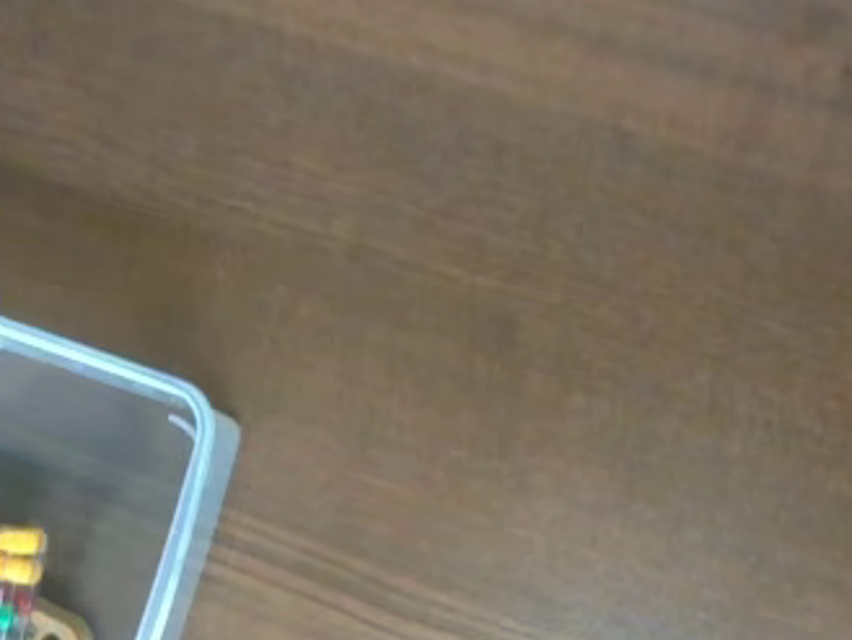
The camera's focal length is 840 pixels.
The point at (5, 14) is 0.0 in above the table.
